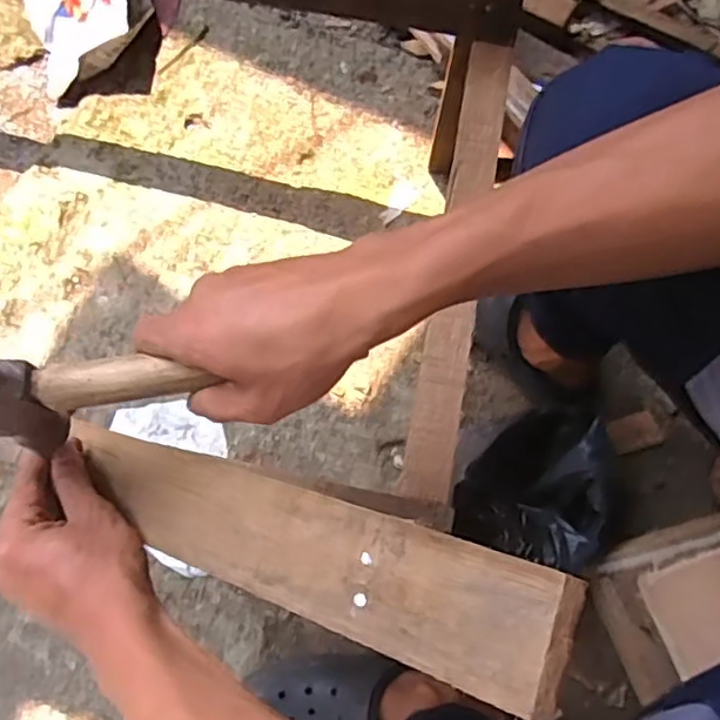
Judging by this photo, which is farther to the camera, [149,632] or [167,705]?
[149,632]

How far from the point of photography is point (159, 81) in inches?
36.77

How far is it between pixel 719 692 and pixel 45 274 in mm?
810

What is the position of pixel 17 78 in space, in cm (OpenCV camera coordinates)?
(-47.6, -39.2, 95.6)

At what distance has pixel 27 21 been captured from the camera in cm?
95.7

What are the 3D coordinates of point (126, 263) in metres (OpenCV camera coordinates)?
(-0.290, -0.120, 0.858)

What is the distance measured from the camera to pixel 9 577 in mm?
369

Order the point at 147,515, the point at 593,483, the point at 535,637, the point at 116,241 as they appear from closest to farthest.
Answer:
the point at 535,637
the point at 147,515
the point at 593,483
the point at 116,241

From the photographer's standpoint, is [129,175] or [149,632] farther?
[129,175]

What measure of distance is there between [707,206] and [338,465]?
571 millimetres

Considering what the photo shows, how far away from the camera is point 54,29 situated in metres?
0.930

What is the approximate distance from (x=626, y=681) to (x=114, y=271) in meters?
0.748

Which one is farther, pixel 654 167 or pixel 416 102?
pixel 416 102

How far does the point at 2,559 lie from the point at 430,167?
2.229 feet

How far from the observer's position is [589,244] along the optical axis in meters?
0.305

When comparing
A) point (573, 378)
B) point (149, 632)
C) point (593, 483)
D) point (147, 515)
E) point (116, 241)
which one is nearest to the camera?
point (149, 632)

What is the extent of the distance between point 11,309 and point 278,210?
13.91 inches

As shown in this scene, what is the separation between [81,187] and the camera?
888 mm

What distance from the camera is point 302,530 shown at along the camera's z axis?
34.8 cm

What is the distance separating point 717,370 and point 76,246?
73.8 cm

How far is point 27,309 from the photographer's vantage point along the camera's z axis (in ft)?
2.788

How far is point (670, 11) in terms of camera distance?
957 millimetres

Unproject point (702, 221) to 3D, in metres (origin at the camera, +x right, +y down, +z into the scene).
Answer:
(0.144, -0.058, 0.299)
